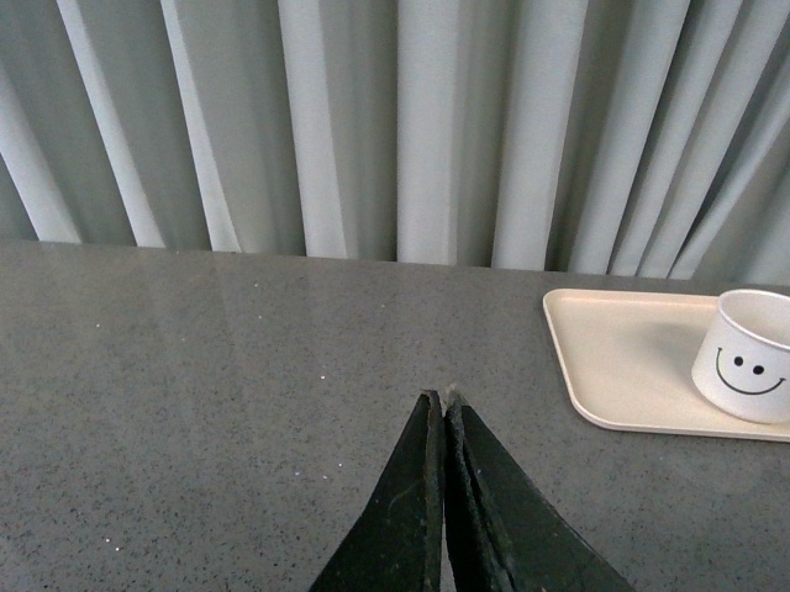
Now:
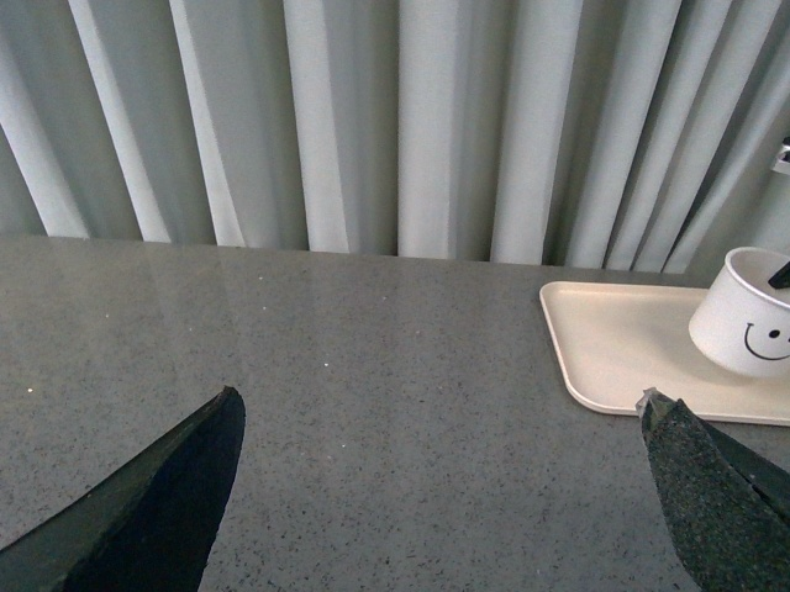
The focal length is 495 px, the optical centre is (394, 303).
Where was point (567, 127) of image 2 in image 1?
[571, 130]
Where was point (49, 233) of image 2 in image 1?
[41, 238]
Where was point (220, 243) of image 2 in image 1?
[215, 248]
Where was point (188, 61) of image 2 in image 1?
[180, 62]
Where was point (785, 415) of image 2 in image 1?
out of view
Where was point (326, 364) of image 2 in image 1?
[323, 377]
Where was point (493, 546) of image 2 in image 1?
hidden
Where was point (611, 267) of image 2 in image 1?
[616, 272]
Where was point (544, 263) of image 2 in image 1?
[548, 268]
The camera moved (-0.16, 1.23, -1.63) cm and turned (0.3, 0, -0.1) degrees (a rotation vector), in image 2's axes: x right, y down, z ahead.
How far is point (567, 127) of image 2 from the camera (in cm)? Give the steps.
In image 1: (571, 130)
Lens distortion: small
Corrected for the turn = (571, 130) rotated by (-0.3, 0, 0.1) degrees = (571, 133)
Parallax in y = 133 - 127 = 6 px, too small to triangulate
Estimated depth ≈ 60.1 cm
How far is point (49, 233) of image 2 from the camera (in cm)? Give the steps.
In image 1: (41, 238)
Lens distortion: small
Corrected for the turn = (41, 238) rotated by (-0.3, 0, 0.1) degrees = (41, 240)
Parallax in x = 41 - 49 = -8 px, too small to triangulate
Estimated depth ≈ 75.6 cm
